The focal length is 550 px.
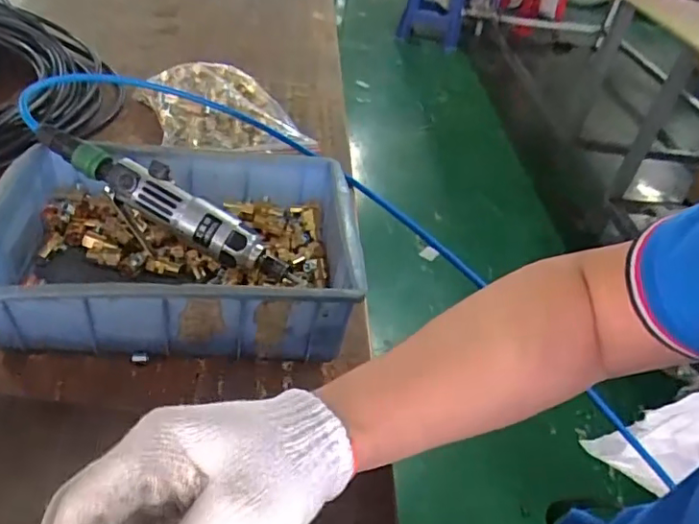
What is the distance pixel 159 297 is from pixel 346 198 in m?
0.202

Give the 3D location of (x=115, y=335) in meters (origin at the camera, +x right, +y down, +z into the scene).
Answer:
(-0.179, 0.056, 0.406)

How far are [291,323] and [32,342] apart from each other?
0.200 m

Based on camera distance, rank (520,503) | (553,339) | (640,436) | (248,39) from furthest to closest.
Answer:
(520,503) → (248,39) → (640,436) → (553,339)

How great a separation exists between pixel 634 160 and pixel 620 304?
194.3cm

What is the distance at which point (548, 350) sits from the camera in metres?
0.374

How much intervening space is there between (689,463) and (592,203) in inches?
48.11

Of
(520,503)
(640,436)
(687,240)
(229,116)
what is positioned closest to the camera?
(687,240)

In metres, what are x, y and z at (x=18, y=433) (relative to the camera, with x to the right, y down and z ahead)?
(-0.216, 0.111, 0.339)

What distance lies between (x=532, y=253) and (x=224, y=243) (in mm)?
1622

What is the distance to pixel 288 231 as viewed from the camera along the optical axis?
1.778 ft

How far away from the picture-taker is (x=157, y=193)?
0.462 m

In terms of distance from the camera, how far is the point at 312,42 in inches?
44.00

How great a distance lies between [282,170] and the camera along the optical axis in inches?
21.16

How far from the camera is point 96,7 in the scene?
1.258m

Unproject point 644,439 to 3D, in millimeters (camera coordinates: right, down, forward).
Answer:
(471, 286, 954)

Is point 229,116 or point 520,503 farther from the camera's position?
point 520,503

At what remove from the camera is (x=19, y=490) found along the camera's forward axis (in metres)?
0.314

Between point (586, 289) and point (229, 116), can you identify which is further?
point (229, 116)

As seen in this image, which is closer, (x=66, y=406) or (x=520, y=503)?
(x=66, y=406)

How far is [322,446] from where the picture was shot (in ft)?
0.873

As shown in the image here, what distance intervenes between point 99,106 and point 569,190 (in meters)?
1.708

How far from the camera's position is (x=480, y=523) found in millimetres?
1177
